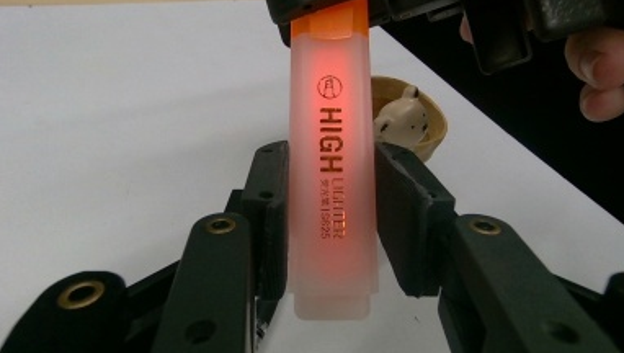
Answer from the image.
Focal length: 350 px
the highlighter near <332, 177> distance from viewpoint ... 9 centimetres
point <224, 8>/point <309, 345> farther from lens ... point <224, 8>
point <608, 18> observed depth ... 11 centimetres
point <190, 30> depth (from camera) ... 34 centimetres
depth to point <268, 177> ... 8 centimetres
